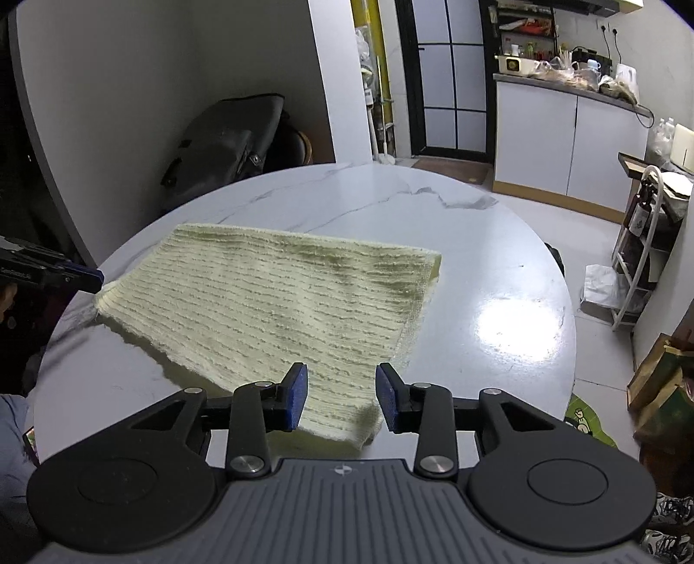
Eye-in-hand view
**Question:** Which one is deeper in the image, the point at (367, 55) or the point at (590, 246)?
**Answer:** The point at (367, 55)

**Question:** Which one is deeper in the image, the point at (372, 83) or the point at (90, 179)?
**Answer:** The point at (372, 83)

**Question:** Which one is deeper in the image, the point at (463, 350) or the point at (250, 195)?
**Answer:** The point at (250, 195)

**Question:** What's the camera's distance to the point at (571, 93) in cm?
**Answer:** About 117.9 cm

